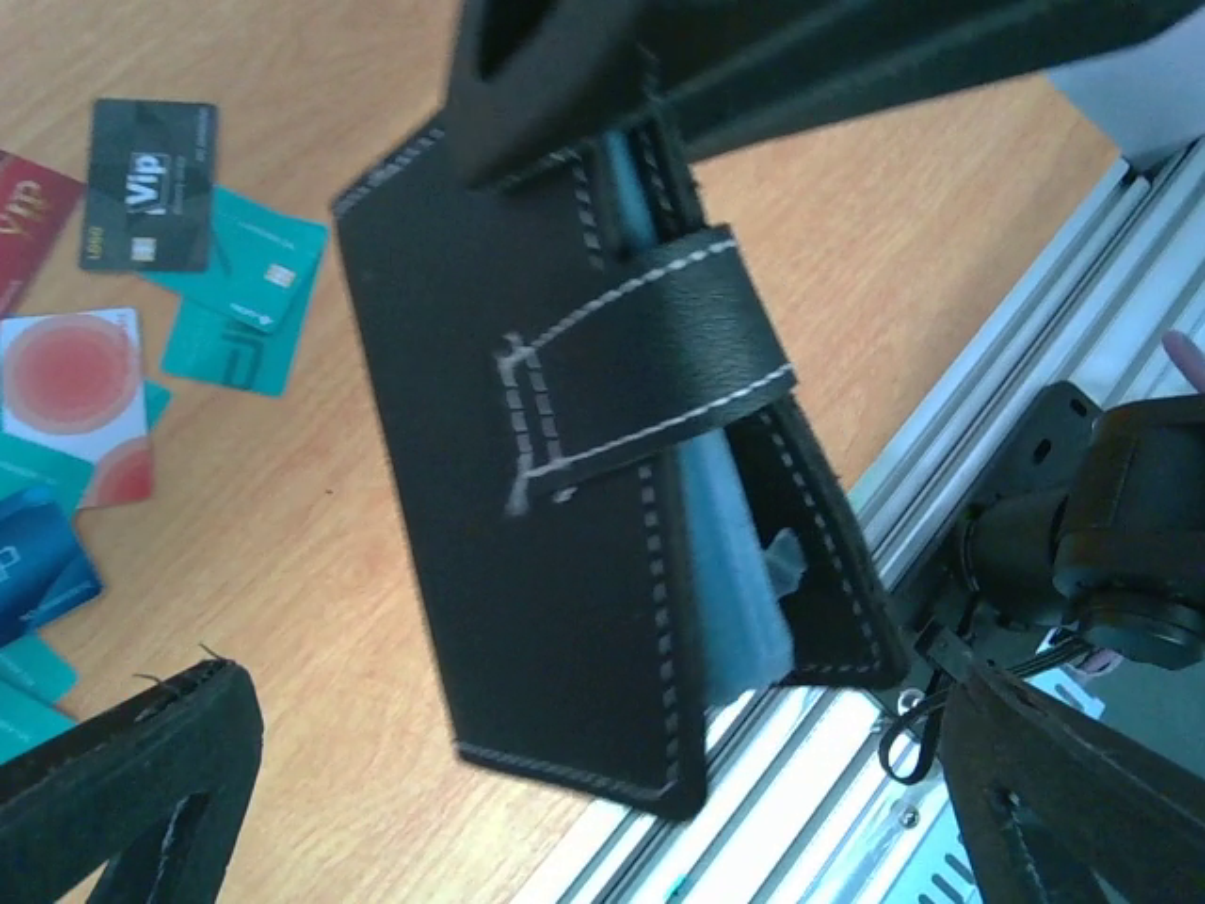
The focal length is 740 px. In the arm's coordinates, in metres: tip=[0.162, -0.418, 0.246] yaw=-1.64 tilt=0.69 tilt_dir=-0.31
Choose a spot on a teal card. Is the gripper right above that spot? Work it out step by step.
Teal card: pixel (34, 669)
Spot straight below the gripper: (496, 635)
Offset right in the image: about -0.181 m
Offset up in the image: about -0.015 m
Image right, in the arm's axes = (cos(yaw), sin(yaw)) = (cos(-1.64), sin(-1.64)) = (-0.069, -0.998)
Image up, in the arm's axes = (-sin(yaw), cos(yaw)) = (0.998, -0.069)
Move = offset right * image right + offset up * image up = -0.181 * (-0.069, -0.998) + (-0.015) * (0.998, -0.069) = (-0.002, 0.182) m
Goal = tip + move = (0.162, -0.418) + (-0.002, 0.182) = (0.160, -0.236) m
Distance to move = sqrt((-0.002)^2 + 0.182^2) = 0.182 m
Lined up (within 0.02 m)? 0.182 >= 0.02, so no
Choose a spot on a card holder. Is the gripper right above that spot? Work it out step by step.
Card holder: pixel (546, 358)
Spot straight below the gripper: (496, 635)
Offset right in the image: about -0.009 m, after correcting for the viewing angle (in raw pixels, the point is right of the landing spot)
Offset up in the image: about 0.045 m
Image right, in the arm's axes = (cos(yaw), sin(yaw)) = (cos(-1.64), sin(-1.64)) = (-0.069, -0.998)
Image up, in the arm's axes = (-sin(yaw), cos(yaw)) = (0.998, -0.069)
Move = offset right * image right + offset up * image up = -0.009 * (-0.069, -0.998) + 0.045 * (0.998, -0.069) = (0.046, 0.006) m
Goal = tip + move = (0.162, -0.418) + (0.046, 0.006) = (0.208, -0.412) m
Distance to move = sqrt(0.046^2 + 0.006^2) = 0.046 m
Lined up (within 0.02 m)? 0.046 >= 0.02, so no
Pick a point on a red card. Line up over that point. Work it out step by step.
Red card: pixel (40, 196)
Spot straight below the gripper: (496, 635)
Offset right in the image: about -0.210 m
Offset up in the image: about 0.187 m
Image right, in the arm's axes = (cos(yaw), sin(yaw)) = (cos(-1.64), sin(-1.64)) = (-0.069, -0.998)
Image up, in the arm's axes = (-sin(yaw), cos(yaw)) = (0.998, -0.069)
Move = offset right * image right + offset up * image up = -0.210 * (-0.069, -0.998) + 0.187 * (0.998, -0.069) = (0.201, 0.197) m
Goal = tip + move = (0.162, -0.418) + (0.201, 0.197) = (0.363, -0.221) m
Distance to move = sqrt(0.201^2 + 0.197^2) = 0.281 m
Lined up before moving (within 0.02 m)? 0.281 >= 0.02, so no
